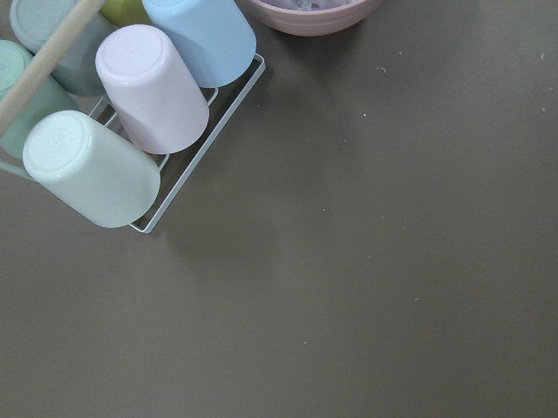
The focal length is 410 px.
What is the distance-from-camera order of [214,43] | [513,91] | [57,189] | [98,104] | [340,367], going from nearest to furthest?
[57,189] → [214,43] → [340,367] → [513,91] → [98,104]

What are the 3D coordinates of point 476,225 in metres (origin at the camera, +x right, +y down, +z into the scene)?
(0.192, 0.013, 0.395)

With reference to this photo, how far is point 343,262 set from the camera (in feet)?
1.317

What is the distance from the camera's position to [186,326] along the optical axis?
1.333ft

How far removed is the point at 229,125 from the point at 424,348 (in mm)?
297

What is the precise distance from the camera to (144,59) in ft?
0.932

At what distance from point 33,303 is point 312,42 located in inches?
16.05

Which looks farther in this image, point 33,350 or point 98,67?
point 33,350

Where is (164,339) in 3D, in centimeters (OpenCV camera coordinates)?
(-11.5, 12.8, 40.6)

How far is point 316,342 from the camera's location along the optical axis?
39.2 centimetres

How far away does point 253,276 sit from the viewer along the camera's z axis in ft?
1.338

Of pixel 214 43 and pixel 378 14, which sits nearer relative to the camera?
pixel 214 43

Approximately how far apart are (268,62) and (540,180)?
0.302 meters

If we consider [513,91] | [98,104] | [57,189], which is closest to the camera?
[57,189]

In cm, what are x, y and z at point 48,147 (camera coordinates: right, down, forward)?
(-15.8, -4.4, 27.7)

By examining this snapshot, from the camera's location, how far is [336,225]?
16.08 inches

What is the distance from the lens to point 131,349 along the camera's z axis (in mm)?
408

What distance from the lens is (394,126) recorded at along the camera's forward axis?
16.49 inches

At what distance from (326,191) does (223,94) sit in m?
0.154

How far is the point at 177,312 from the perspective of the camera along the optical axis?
409 mm

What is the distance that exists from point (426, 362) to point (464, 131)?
0.231m

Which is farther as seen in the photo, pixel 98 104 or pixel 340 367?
pixel 98 104

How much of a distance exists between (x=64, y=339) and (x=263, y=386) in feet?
0.692
